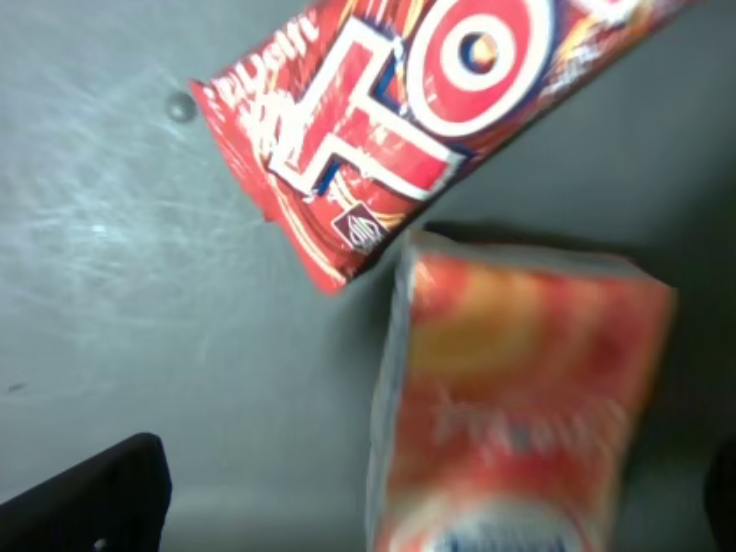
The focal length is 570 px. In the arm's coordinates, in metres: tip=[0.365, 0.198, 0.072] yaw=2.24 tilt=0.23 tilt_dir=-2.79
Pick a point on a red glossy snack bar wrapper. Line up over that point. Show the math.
Red glossy snack bar wrapper: at (384, 92)
Going straight down, the gripper lands at: (422, 421)
Offset right in the image ≈ -0.007 m
Offset up in the image ≈ 0.062 m
Image right, in the arm's axes = (cos(yaw), sin(yaw)) = (cos(2.24), sin(2.24)) = (-0.620, 0.784)
Image up, in the arm's axes = (-sin(yaw), cos(yaw)) = (-0.784, -0.620)
Move = offset right · image right + offset up · image up = -0.007 · (-0.620, 0.784) + 0.062 · (-0.784, -0.620) = (-0.044, -0.044) m
New position = tip + move = (0.365, 0.198) + (-0.044, -0.044) = (0.321, 0.154) m
Distance to move = √((-0.044)² + (-0.044)²) = 0.062 m
Lined up already (within 0.02 m)? 0.062 ≥ 0.02, so no
